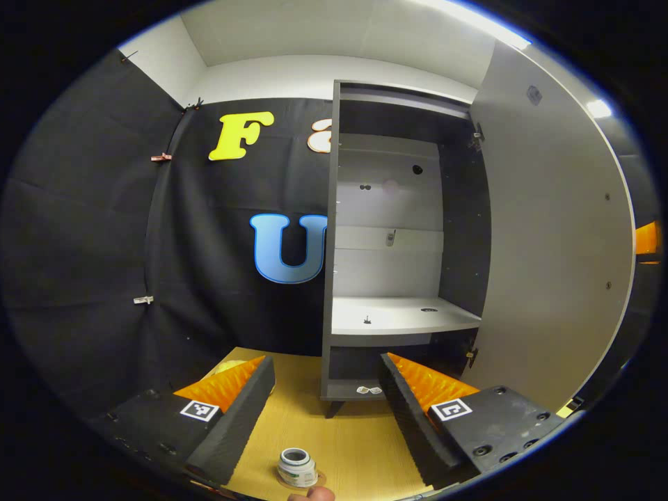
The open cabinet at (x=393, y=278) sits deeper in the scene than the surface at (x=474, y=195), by 0.20 m.
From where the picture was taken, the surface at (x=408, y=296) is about 0.69 m away.
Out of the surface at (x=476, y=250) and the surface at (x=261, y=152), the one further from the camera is the surface at (x=261, y=152).
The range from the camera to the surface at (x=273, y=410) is 0.46 m.
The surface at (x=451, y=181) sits 0.61 m from the camera.
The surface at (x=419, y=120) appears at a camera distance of 0.50 m.
